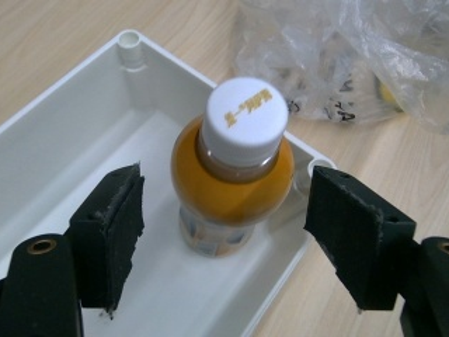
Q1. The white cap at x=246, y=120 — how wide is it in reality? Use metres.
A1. 0.028 metres

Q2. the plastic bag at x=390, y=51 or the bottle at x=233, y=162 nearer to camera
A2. the bottle

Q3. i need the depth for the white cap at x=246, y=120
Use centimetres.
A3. 10.8 centimetres

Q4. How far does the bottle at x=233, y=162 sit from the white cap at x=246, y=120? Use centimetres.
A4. 1.7 centimetres

